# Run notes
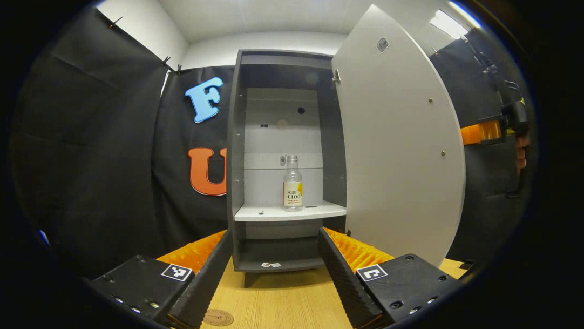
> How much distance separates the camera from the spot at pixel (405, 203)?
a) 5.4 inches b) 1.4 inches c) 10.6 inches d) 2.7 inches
c
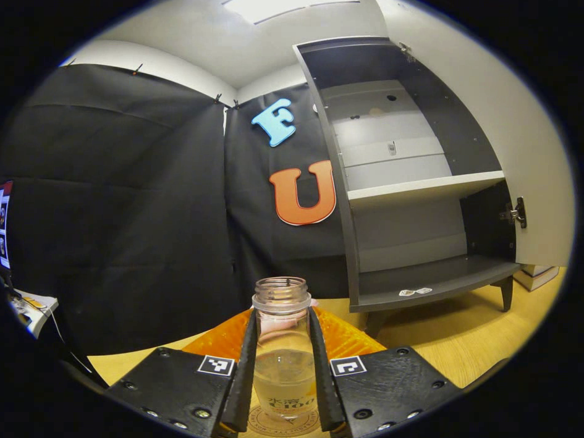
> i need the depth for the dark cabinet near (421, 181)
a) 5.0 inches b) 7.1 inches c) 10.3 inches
c
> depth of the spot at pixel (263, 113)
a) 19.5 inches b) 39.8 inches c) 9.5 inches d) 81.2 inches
b
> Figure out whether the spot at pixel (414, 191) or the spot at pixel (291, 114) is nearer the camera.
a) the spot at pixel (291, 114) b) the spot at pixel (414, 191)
b
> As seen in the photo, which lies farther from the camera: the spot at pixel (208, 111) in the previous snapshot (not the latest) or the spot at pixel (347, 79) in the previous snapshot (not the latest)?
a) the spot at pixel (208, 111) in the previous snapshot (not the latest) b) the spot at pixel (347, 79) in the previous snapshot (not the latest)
a
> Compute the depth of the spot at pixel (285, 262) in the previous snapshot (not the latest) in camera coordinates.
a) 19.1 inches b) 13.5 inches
a
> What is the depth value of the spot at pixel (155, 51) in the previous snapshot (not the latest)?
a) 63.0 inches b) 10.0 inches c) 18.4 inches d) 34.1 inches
d
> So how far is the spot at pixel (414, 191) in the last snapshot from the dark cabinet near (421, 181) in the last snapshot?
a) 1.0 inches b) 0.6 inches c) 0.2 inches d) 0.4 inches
a
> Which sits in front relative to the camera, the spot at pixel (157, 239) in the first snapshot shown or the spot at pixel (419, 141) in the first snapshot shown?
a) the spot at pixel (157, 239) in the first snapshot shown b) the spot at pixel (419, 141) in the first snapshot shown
b
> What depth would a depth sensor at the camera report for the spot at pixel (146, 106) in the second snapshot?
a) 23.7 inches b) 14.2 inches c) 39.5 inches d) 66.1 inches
a
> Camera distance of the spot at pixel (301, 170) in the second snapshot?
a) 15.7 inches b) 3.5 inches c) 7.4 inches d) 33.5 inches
d
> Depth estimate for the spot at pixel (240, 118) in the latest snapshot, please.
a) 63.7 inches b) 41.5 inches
b
